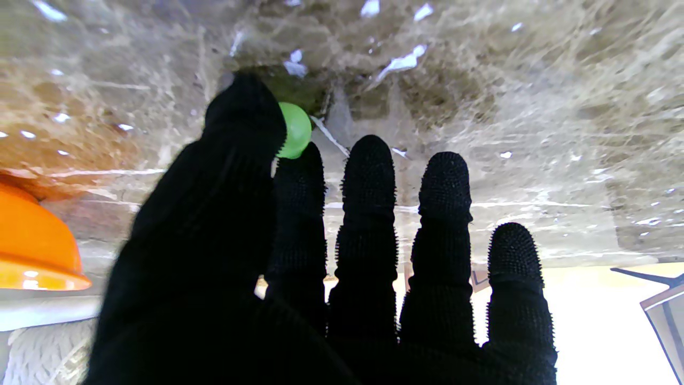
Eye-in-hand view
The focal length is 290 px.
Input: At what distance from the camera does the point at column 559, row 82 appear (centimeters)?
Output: 9.7 centimeters
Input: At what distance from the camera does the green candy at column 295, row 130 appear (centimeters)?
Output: 10.3 centimeters
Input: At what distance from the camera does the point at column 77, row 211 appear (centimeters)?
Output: 20.5 centimeters
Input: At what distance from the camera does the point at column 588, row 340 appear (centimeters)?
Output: 35.4 centimeters
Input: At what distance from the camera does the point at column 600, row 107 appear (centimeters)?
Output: 10.6 centimeters
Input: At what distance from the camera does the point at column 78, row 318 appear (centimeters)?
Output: 46.7 centimeters
